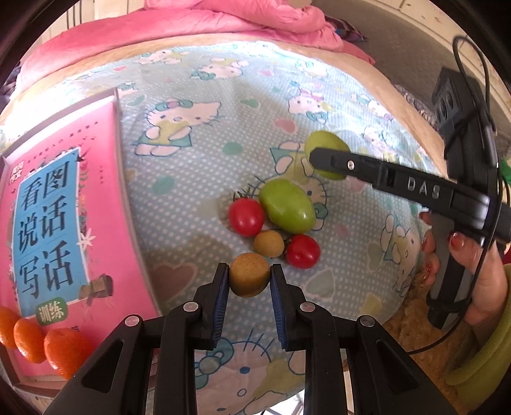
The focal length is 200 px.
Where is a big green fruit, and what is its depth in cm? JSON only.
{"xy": [288, 206], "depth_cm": 15.7}
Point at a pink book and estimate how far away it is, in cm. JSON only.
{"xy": [100, 274], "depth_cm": 11.3}
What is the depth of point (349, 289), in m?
0.156
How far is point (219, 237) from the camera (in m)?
0.158
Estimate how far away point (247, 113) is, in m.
0.233
